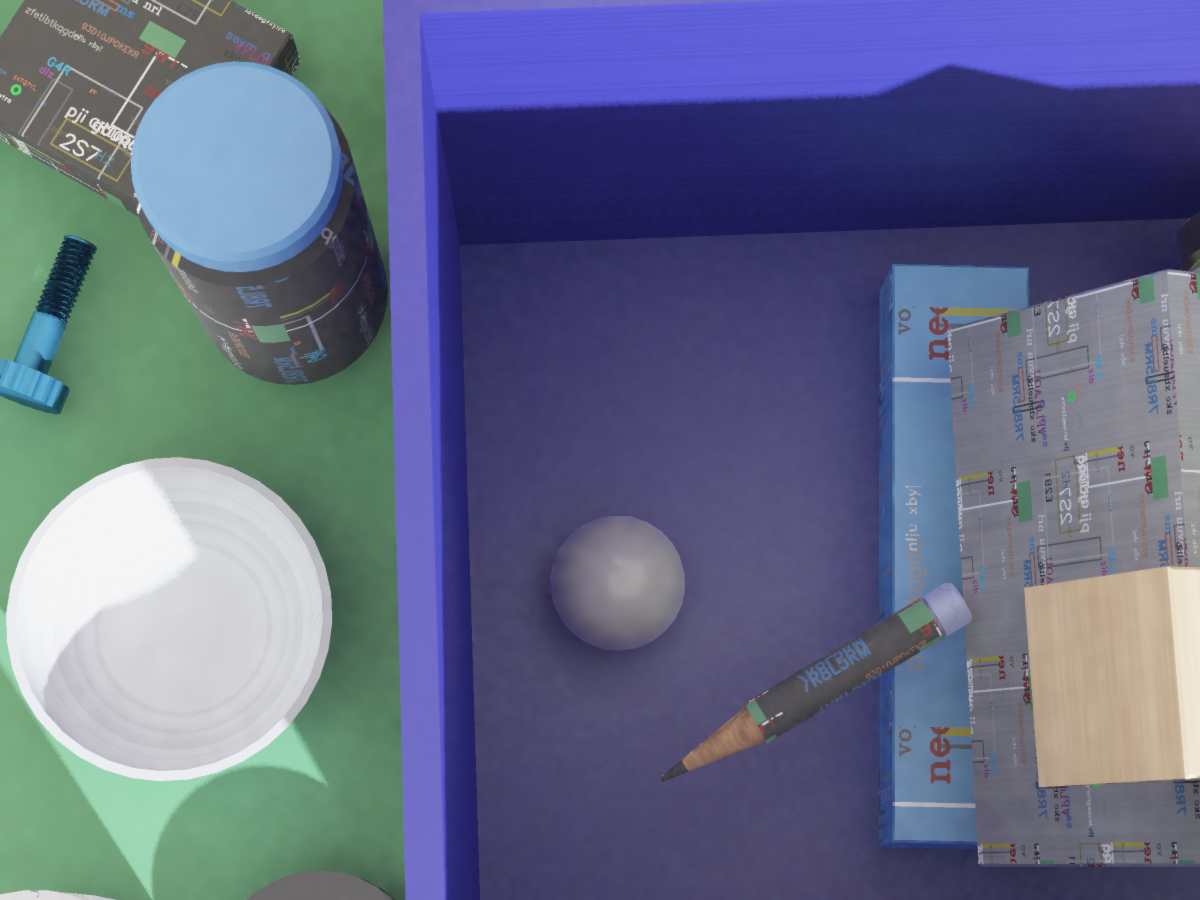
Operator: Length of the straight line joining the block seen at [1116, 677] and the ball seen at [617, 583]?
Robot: That's roughly 19.7 cm.
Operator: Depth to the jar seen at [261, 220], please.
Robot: Close to 70.4 cm.
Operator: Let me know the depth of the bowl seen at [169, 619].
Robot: That's 83.2 cm.
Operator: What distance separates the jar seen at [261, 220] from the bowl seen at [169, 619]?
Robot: It comes to 18.1 cm.
